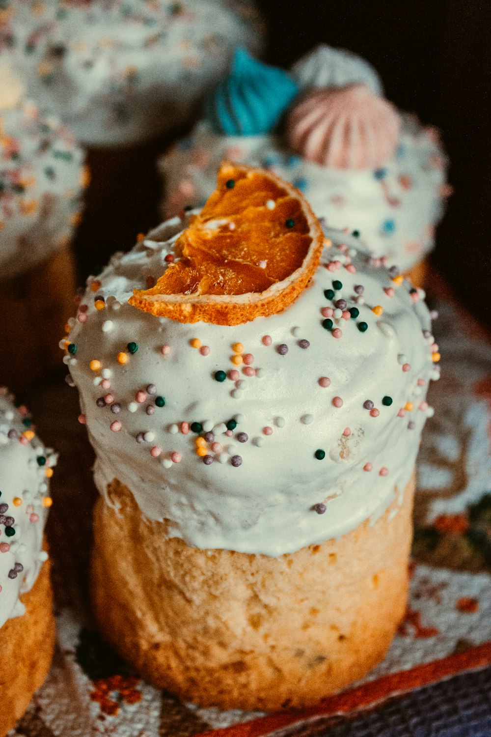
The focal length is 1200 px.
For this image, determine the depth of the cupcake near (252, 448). Around 0.222 m.
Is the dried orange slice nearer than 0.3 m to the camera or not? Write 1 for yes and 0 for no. 1
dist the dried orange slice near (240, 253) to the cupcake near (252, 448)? Around 0.037 m.
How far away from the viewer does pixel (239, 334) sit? Around 0.226 m.
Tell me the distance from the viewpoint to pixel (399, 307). Around 0.243 m.
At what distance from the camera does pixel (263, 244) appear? Around 0.229 m.
